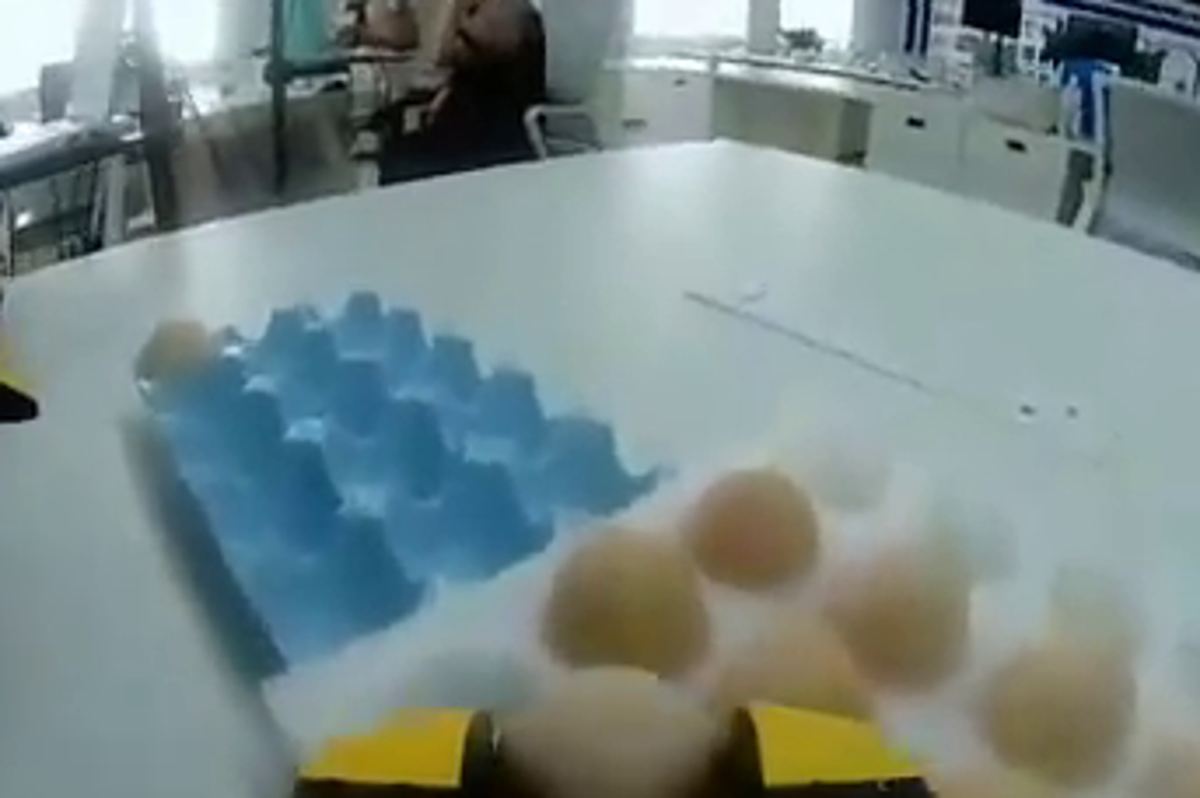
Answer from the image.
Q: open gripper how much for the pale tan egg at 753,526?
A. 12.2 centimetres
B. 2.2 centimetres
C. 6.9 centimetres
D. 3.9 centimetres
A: D. 3.9 centimetres
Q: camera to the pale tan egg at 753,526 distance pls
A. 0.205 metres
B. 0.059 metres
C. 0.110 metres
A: A. 0.205 metres
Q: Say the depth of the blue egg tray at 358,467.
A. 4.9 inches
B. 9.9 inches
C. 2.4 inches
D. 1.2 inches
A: B. 9.9 inches
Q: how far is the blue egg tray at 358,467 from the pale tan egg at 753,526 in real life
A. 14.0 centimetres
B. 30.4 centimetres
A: A. 14.0 centimetres
